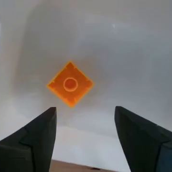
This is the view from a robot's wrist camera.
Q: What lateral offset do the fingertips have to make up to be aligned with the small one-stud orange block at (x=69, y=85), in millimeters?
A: Probably 13 millimeters left.
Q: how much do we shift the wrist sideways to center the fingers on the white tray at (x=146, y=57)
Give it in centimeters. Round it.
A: 7 centimeters right to line up with the white tray at (x=146, y=57).
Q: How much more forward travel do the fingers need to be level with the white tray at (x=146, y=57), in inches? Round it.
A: 3 inches in the pointing direction.
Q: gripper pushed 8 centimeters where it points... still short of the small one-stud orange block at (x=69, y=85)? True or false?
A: false
